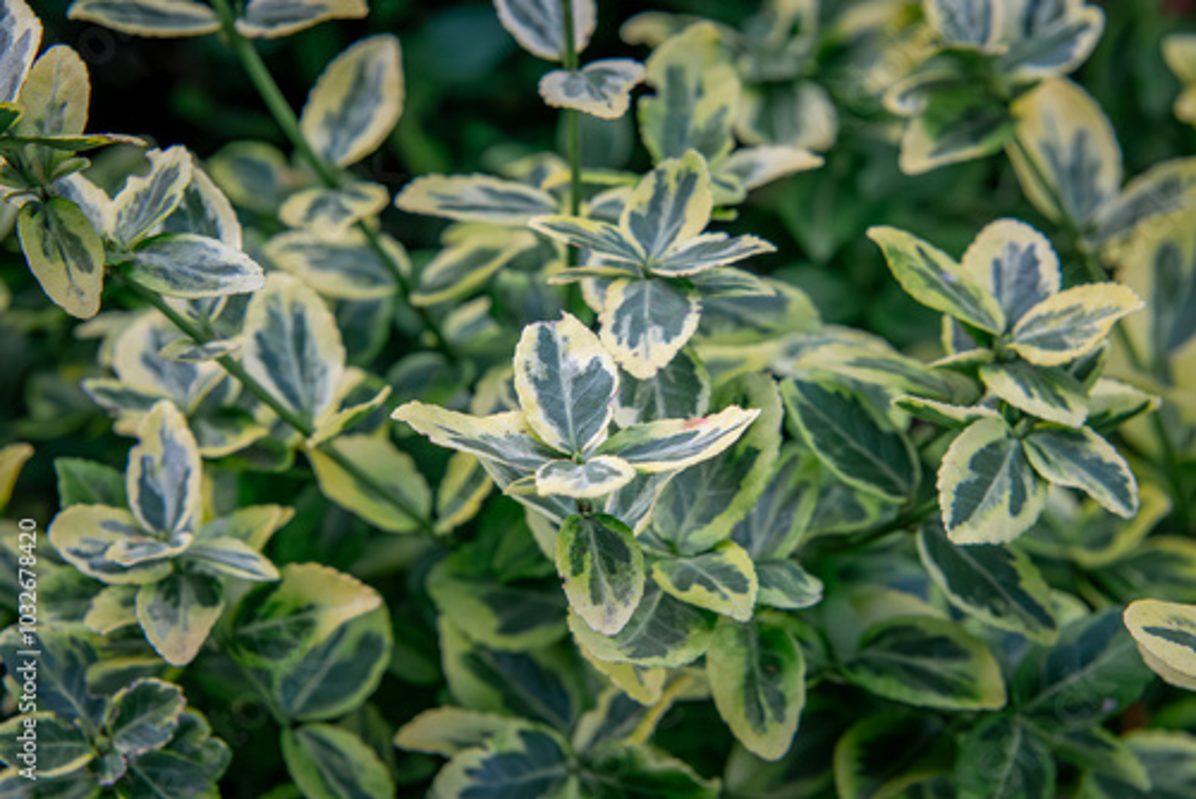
Weighing the spot at pixel (814, 403) against the spot at pixel (27, 503) for camera distance, the nearer is the spot at pixel (814, 403).
The distance between the camera and the small green leaflet at (757, 685) comes out to 33.3 centimeters.
Between the plant stem at (276, 405) and the variegated leaf at (479, 434), the one more in the foreground is the variegated leaf.
The camera sees the green leaf at (723, 474) at a depth of 33.5 centimeters.
The variegated leaf at (479, 434) and the spot at pixel (1053, 673) are 14.5 centimeters apart.
